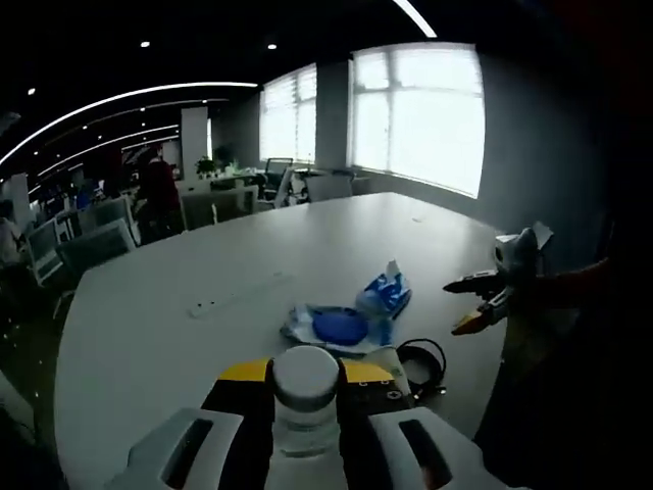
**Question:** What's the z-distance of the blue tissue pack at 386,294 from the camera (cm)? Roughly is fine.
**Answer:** 48cm

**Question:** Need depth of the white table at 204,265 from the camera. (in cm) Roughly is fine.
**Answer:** 63cm

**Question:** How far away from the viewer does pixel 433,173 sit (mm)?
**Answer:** 1954mm

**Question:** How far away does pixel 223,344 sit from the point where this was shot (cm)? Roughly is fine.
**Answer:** 38cm

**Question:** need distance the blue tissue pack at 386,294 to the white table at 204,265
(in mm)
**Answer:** 548mm

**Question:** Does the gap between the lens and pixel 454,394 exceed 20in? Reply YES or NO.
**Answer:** NO

